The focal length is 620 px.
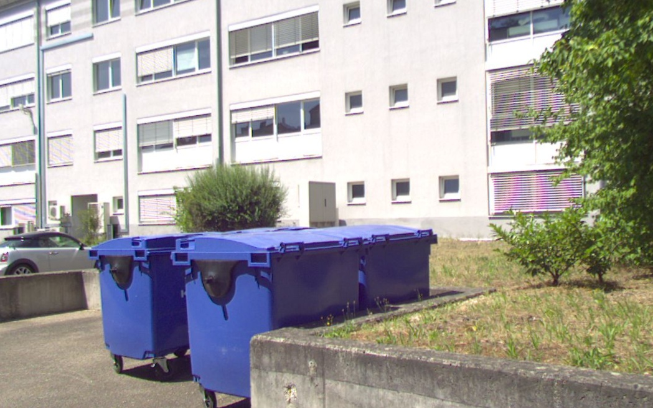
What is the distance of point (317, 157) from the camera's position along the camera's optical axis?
73.3ft

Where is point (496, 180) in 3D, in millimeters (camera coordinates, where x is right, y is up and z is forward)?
(5222, 713, 19147)

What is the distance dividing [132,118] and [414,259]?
2393 cm

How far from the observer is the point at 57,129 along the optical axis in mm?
29926

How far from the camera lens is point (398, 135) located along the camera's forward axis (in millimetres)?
20730

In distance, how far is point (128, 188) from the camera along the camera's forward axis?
89.9 ft

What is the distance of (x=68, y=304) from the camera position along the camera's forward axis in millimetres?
10313

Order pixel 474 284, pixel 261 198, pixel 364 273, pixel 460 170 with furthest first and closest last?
pixel 460 170 > pixel 261 198 > pixel 474 284 > pixel 364 273

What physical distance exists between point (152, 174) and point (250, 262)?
922 inches

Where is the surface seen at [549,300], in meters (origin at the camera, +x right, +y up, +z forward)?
(1.81, -0.76, 5.05)

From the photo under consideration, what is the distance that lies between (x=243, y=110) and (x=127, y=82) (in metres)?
6.70

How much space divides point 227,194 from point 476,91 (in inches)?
326

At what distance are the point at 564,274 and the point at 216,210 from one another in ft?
40.1

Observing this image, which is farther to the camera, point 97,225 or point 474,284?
point 97,225

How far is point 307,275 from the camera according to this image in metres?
4.33

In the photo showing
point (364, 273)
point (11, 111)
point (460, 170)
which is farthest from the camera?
point (11, 111)

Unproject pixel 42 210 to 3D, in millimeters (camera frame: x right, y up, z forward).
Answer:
(-14015, -294, 30479)

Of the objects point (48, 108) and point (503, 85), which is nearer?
point (503, 85)

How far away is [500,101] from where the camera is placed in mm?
19107

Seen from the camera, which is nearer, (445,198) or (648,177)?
(648,177)

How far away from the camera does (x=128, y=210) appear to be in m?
27.3

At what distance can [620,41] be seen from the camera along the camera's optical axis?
5.13 meters

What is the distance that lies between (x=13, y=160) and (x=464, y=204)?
2417 centimetres
